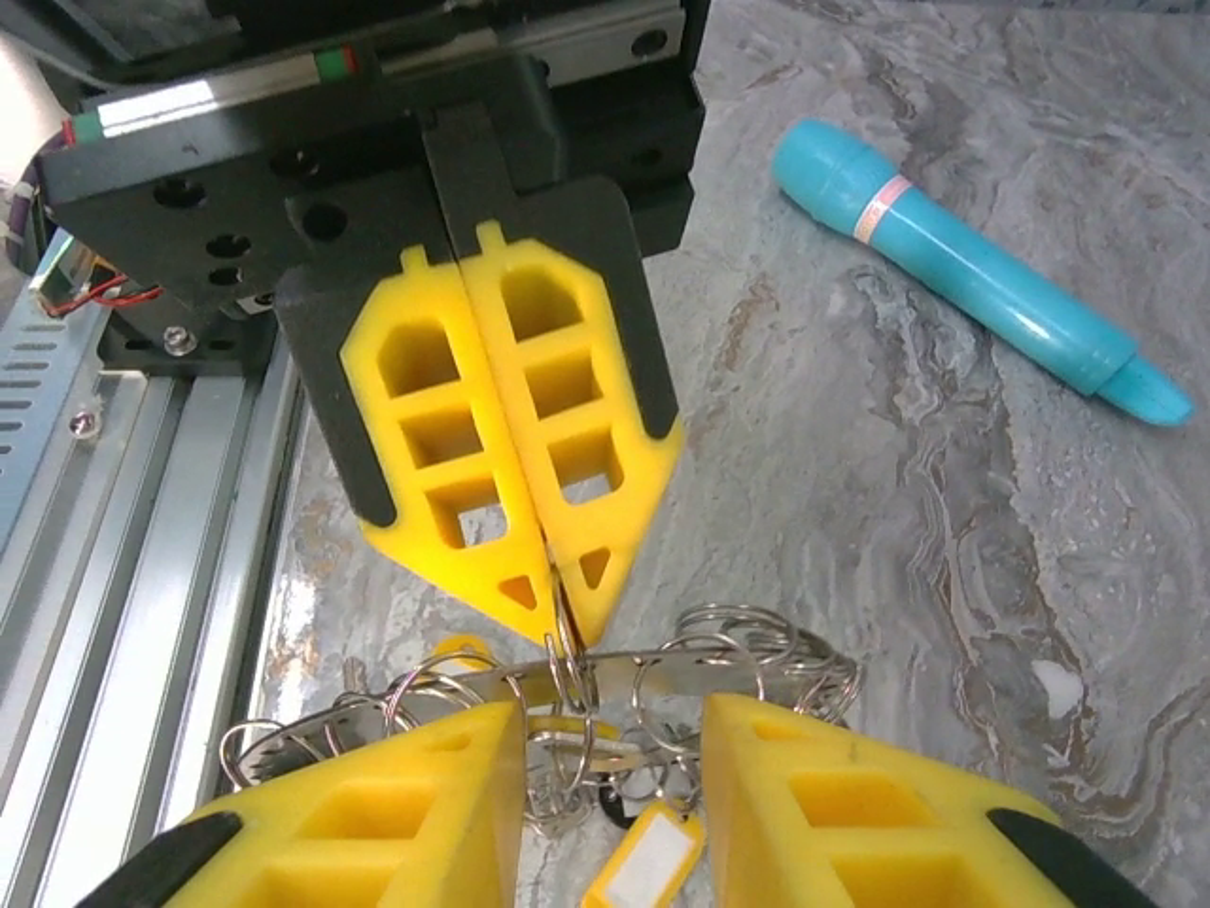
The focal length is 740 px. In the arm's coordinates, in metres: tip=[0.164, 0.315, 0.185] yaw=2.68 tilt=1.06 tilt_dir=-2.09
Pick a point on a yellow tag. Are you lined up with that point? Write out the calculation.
Yellow tag: at (643, 863)
Where the gripper would land if lowered straight down: (559, 879)
Offset right in the image ≈ 0.027 m
Offset up in the image ≈ 0.004 m
Image right, in the arm's axes = (cos(yaw), sin(yaw)) = (cos(2.68), sin(2.68)) = (-0.895, 0.445)
Image up, in the arm's axes = (-sin(yaw), cos(yaw)) = (-0.445, -0.895)
Move = offset right * image right + offset up * image up = 0.027 * (-0.895, 0.445) + 0.004 * (-0.445, -0.895) = (-0.026, 0.008) m
Target = tip + move = (0.164, 0.315) + (-0.026, 0.008) = (0.138, 0.323) m
Length of the move = sqrt((-0.026)^2 + 0.008^2) = 0.027 m
Lined up (within 0.02 m)? 0.027 >= 0.02, so no
